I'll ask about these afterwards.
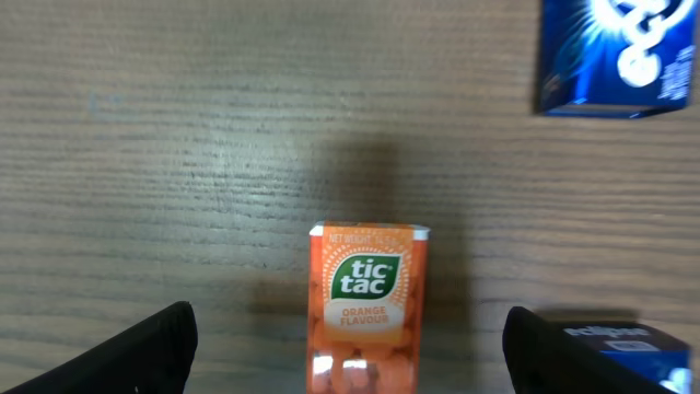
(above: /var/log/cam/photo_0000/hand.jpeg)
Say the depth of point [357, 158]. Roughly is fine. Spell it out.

one hundred twenty-five millimetres

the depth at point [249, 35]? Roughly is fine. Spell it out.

one hundred twenty-three millimetres

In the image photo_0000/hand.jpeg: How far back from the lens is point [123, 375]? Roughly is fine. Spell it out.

seventy-three millimetres

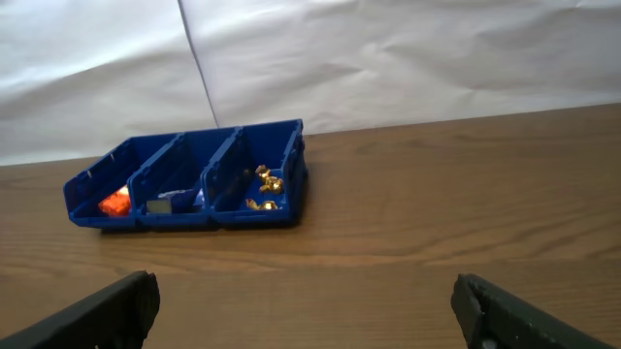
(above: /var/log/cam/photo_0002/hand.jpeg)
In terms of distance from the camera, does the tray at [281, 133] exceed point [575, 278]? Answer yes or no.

yes

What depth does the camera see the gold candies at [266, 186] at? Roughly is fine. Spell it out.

four hundred fifty-nine millimetres

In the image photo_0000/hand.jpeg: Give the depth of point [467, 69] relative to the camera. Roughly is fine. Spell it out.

one hundred twenty-five millimetres

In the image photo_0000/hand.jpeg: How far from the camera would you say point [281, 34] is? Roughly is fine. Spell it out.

one hundred twenty-three millimetres

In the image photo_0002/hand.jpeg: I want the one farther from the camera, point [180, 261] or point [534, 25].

point [534, 25]

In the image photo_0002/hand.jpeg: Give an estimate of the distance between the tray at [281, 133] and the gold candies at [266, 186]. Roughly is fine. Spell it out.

eighty-six millimetres

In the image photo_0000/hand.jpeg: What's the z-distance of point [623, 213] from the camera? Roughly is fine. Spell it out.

one hundred twenty-nine millimetres

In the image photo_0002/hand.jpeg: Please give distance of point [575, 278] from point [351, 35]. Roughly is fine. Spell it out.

four hundred thirty-three millimetres

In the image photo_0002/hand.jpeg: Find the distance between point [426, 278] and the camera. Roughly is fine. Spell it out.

two hundred ninety-three millimetres

